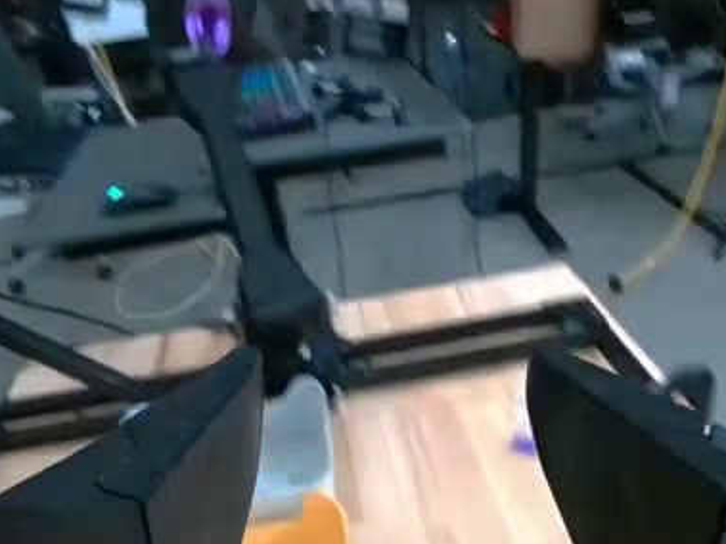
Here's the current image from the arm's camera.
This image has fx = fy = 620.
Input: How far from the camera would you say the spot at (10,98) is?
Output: ~257.2 cm
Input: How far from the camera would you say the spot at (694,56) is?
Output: ~223.5 cm
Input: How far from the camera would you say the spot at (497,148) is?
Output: ~347.3 cm
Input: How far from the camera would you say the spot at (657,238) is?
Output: ~254.7 cm
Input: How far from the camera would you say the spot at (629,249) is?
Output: ~248.8 cm
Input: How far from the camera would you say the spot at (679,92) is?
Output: ~319.3 cm
